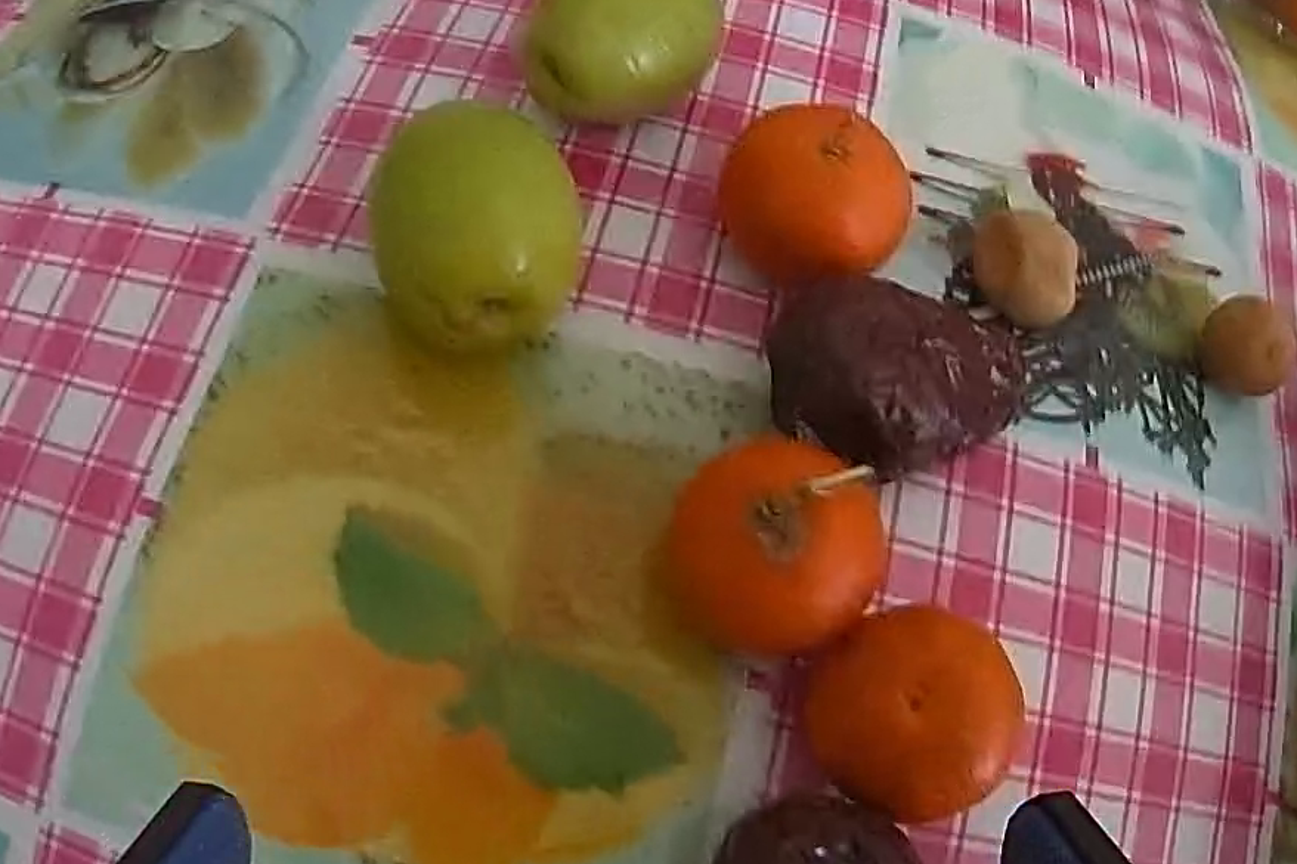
Seen from the wrist camera, is moving the orange located at (910, 709) toward the green round fruit located at (474, 208) a move to the right or to the left?
Answer:
left
Is the green round fruit located at (474, 208) wider than 70 mm across?
Answer:
nope
When the green round fruit located at (474, 208) is moved to the orange located at (910, 709), is the motion up or down in the image?
Answer:
down
